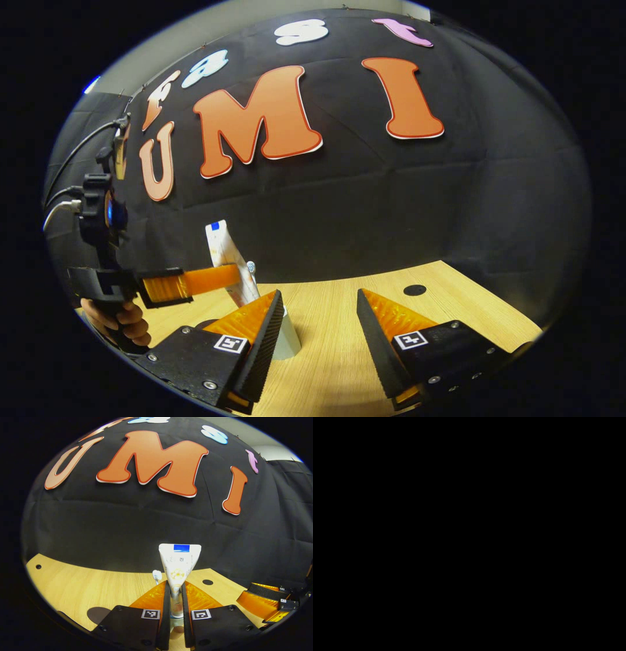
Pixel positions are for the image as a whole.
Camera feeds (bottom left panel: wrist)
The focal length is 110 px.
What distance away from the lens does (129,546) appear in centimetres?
39.9

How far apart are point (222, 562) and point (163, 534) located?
42.8 centimetres

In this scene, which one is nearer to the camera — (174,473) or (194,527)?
(174,473)

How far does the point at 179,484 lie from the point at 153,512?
14.9cm

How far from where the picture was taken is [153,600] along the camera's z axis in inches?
3.17

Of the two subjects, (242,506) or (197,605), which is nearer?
(197,605)

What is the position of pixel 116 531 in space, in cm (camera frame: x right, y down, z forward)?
(-14.8, -0.9, 36.6)

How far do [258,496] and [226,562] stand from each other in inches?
19.49

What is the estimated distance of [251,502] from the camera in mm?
346

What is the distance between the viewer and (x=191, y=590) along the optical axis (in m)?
0.10

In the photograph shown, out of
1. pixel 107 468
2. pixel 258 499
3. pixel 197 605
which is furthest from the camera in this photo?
pixel 258 499

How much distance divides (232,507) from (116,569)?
0.65 m

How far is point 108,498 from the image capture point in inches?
12.35

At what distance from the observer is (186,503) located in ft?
1.23

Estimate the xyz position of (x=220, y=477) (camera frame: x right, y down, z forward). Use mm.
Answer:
(276, -304, 343)

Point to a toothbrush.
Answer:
[157,575]

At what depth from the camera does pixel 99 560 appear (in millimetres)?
398

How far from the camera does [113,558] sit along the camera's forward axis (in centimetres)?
40.5
